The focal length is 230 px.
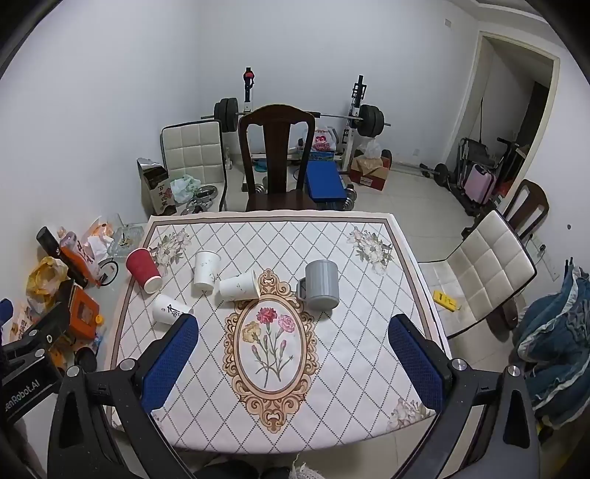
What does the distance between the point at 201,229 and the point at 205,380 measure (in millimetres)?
464

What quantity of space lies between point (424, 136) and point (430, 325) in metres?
2.652

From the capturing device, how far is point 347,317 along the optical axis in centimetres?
54.1

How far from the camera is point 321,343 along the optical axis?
0.493 meters

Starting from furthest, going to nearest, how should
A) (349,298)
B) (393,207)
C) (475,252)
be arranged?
(393,207) > (475,252) > (349,298)

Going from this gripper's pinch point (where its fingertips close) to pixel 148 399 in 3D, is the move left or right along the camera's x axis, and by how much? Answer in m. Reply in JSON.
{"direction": "left", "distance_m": 0.056}

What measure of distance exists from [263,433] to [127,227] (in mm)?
775

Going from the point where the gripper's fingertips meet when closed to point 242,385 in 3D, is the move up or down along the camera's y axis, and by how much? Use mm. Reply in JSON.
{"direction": "down", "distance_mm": 252}

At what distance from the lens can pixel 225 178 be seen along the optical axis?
138.5 cm

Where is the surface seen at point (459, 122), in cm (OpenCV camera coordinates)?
(209.6, -162.0, 195.0)

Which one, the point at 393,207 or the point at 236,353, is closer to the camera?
the point at 236,353

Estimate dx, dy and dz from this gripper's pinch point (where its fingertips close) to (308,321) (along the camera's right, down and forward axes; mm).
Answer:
(35, 134, 398)

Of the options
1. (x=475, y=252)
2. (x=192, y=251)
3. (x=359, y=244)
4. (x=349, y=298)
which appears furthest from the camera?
(x=475, y=252)

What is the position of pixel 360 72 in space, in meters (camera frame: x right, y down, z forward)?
(0.657, -1.741, 1.648)

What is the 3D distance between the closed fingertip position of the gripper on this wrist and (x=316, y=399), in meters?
0.399

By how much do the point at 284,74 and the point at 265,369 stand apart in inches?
88.68

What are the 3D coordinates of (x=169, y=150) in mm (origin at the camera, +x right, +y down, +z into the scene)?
(-785, -638, 1188)

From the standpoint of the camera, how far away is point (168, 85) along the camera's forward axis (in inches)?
41.04

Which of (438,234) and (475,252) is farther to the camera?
(438,234)

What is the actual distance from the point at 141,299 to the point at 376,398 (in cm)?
65.1

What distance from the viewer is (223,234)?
2.256ft

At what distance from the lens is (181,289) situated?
1.830ft

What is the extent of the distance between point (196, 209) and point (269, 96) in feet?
4.690

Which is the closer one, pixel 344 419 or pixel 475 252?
pixel 344 419

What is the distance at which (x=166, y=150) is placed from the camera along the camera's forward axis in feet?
3.881

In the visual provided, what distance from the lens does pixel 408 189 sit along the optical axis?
2.287 m

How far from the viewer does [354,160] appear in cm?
207.8
